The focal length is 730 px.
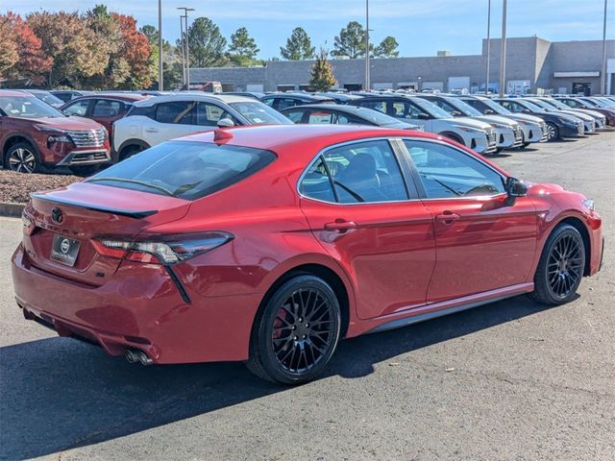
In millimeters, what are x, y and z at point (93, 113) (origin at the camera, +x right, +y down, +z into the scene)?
(-4909, -2681, 16859)

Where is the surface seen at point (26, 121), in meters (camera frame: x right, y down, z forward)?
(-5.18, -2.01, 13.52)

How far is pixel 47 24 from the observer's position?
165ft

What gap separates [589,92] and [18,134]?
7090cm

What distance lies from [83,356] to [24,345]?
510mm

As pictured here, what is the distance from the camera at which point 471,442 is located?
4020 mm

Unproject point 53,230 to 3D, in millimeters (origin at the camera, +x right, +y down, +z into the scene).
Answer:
(-1591, -3, 4598)

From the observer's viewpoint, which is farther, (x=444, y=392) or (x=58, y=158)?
(x=58, y=158)

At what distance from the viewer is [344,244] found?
4.80 metres

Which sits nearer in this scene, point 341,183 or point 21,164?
point 341,183

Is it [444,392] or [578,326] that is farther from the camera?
[578,326]

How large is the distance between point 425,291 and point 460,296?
42 cm

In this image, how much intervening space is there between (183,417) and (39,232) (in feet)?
5.06

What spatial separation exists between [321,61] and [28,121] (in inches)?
1711

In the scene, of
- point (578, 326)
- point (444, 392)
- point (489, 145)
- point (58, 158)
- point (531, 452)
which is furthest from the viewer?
point (489, 145)

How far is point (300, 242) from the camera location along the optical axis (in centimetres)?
455

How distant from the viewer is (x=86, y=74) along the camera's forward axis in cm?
5372

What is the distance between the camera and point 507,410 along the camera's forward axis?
4418 millimetres

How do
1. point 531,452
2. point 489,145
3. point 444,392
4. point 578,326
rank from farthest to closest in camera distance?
point 489,145 → point 578,326 → point 444,392 → point 531,452

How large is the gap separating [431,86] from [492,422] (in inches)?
2893

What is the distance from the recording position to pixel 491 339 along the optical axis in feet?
18.6

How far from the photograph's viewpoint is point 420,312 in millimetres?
5359

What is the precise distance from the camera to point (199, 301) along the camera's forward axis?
164 inches
